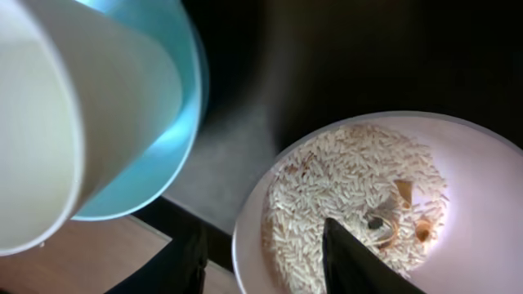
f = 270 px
Operator: to point at the white bowl at [472, 265] how must the gripper move in left right and up down
Robot: 0.103 meters right; 0.034 meters down
Operator: You're looking through the wrist camera. How would you move to aim straight at the plate at [158, 17]?
Robot: 0.049 meters left; 0.075 meters up
Operator: How far away along the pointing direction is the white bowl at [472, 265] from the gripper fingertips?
Robot: roughly 0.020 meters
Operator: The plate at [158, 17]: how far in front of the fingers, along the direction the hand points?
Robot: roughly 0.071 meters
